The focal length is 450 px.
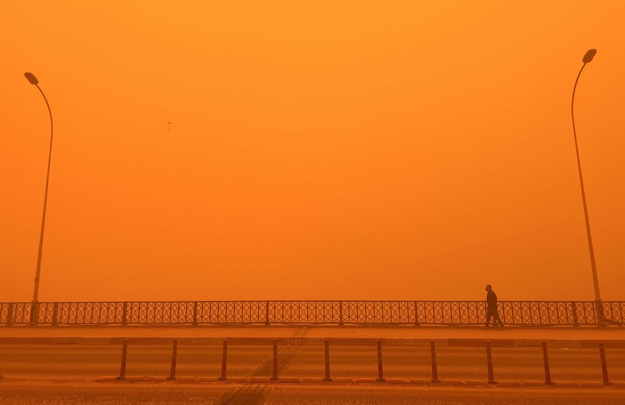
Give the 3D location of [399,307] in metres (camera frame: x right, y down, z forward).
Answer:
(3.92, 4.76, 20.42)

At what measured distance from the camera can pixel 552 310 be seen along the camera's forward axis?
23.6 m

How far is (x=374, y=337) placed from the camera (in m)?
14.3

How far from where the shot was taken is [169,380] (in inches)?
350

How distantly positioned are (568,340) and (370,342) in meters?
5.49

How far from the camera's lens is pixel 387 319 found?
24.6m

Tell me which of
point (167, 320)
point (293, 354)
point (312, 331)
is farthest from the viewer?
point (167, 320)

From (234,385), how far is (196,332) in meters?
8.54

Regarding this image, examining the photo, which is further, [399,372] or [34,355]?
[34,355]

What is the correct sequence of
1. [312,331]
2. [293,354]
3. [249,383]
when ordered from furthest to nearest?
[312,331], [293,354], [249,383]

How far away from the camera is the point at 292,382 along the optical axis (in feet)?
28.8

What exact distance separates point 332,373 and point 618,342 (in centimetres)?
859

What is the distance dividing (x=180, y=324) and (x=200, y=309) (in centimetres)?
288

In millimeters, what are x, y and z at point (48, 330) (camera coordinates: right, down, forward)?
(-10069, 4884, 17203)

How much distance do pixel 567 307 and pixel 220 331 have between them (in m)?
14.3

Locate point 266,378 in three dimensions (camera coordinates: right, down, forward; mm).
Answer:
(-914, 3515, 9008)

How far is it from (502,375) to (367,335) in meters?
5.98

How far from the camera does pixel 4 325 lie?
1962 centimetres

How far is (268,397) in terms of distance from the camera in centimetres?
763

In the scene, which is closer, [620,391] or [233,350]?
[620,391]

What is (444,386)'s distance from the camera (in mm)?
8445

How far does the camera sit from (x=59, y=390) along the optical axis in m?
8.26

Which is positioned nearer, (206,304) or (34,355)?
(34,355)
